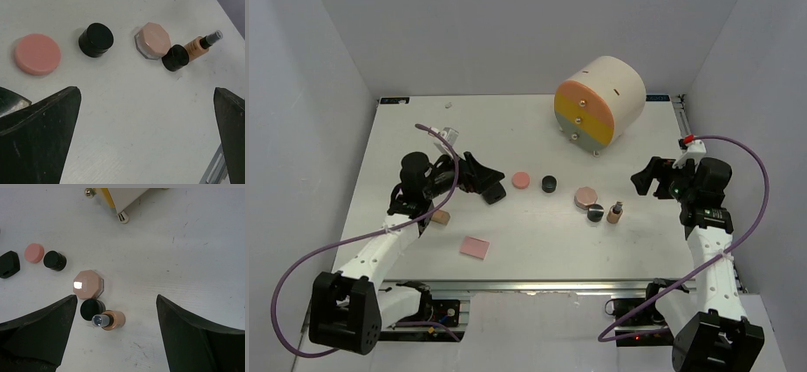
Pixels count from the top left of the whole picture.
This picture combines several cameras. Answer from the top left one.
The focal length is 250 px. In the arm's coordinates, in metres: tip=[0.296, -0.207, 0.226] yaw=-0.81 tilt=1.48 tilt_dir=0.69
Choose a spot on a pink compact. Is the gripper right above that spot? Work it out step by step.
Pink compact: at (37, 54)
Spot straight below the gripper: (42, 154)
Error right in the picture ≈ -0.040 m
Error up in the picture ≈ 0.116 m
Picture right, in the arm's axes = (cos(yaw), sin(yaw)) = (cos(-0.81), sin(-0.81)) = (0.689, -0.724)
Picture up, in the arm's axes = (-sin(yaw), cos(yaw)) = (0.724, 0.689)
Move = error right × picture right + error up × picture up = -0.040 × (0.689, -0.724) + 0.116 × (0.724, 0.689) = (0.056, 0.109) m
Goal = tip + move = (0.296, -0.207) + (0.056, 0.109) = (0.352, -0.098) m
Distance to move = √(0.056² + 0.109²) = 0.123 m
Lined up (within 0.02 m)? 0.123 ≥ 0.02, so no
